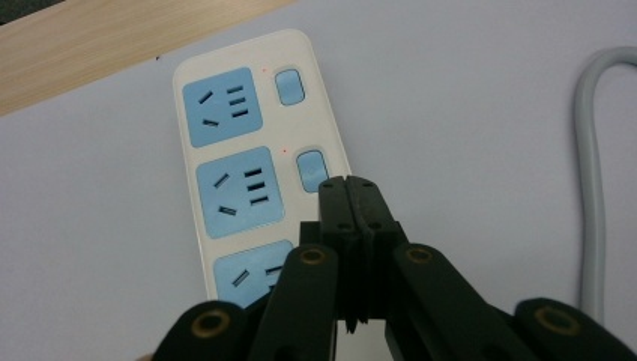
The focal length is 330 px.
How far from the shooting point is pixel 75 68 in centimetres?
22.8

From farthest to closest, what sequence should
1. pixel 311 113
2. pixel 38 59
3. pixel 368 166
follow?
pixel 38 59
pixel 368 166
pixel 311 113

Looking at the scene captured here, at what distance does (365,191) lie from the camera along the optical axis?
0.324ft

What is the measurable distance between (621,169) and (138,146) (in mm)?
247

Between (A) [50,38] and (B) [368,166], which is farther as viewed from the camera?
(A) [50,38]

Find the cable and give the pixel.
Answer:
(594, 187)

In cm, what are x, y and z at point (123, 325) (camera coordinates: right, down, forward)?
(-9.5, 7.1, 15.8)

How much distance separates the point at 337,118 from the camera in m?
0.175

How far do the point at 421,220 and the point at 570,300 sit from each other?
0.071m

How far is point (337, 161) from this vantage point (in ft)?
0.456

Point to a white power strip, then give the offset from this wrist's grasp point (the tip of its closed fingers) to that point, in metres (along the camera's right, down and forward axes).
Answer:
[242, 139], offset (-0.043, -0.026, 0.031)

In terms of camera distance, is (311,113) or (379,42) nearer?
(311,113)

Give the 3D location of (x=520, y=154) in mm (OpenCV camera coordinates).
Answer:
(100, -13, 160)

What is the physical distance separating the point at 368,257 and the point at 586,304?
125 millimetres

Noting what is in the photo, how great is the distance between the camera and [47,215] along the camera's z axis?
177mm

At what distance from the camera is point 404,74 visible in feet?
0.581

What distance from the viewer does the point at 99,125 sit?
18.9 centimetres

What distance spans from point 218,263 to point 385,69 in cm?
13.1

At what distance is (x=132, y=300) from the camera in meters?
0.161
